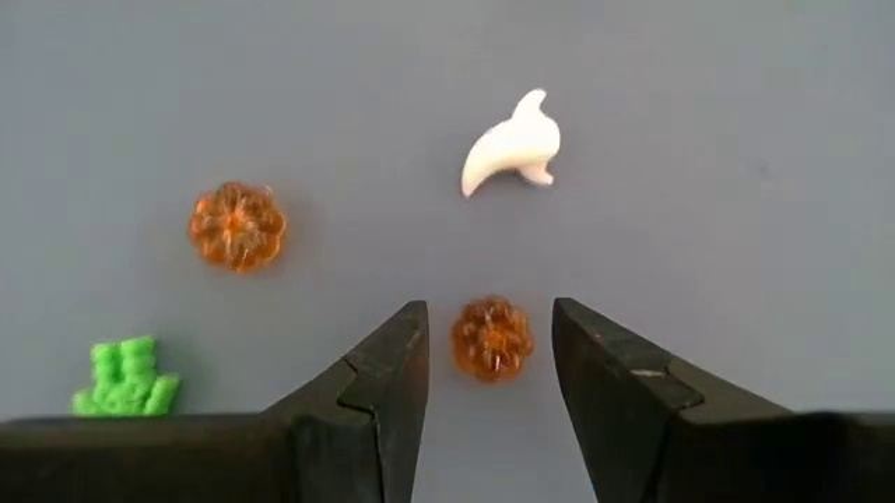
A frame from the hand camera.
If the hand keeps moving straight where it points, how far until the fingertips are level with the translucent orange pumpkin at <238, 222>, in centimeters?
roughly 1.5 centimeters
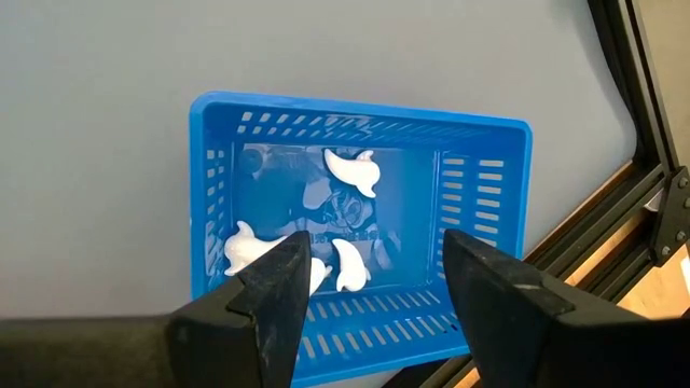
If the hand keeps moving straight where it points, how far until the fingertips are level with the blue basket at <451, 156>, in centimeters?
roughly 10.9 centimeters
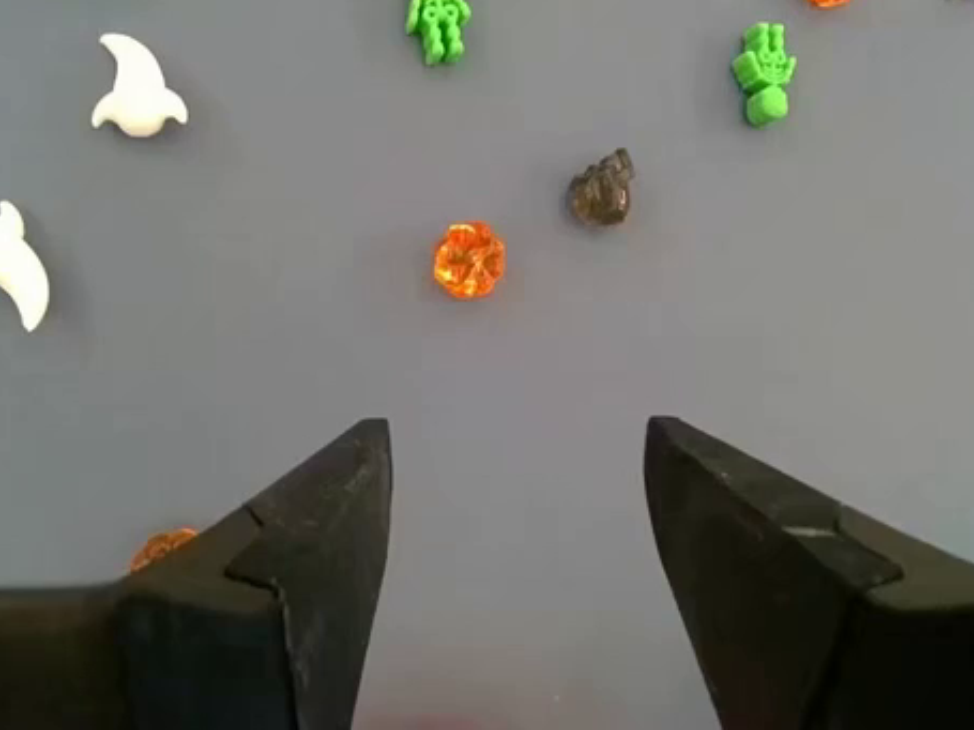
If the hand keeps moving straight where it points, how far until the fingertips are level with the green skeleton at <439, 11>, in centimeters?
roughly 13.9 centimeters
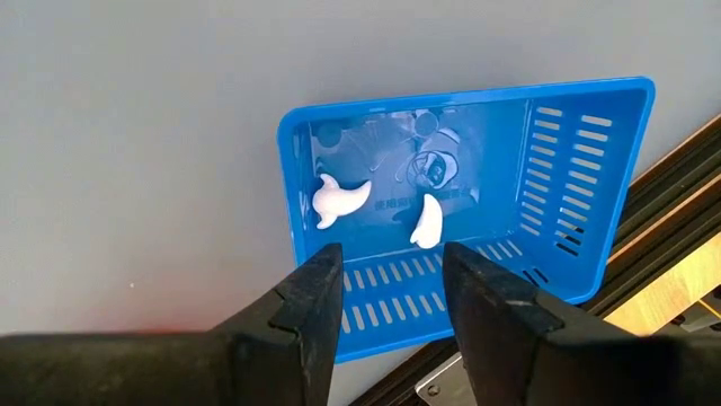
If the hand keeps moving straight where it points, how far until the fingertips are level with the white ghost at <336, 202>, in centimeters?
roughly 8.0 centimeters
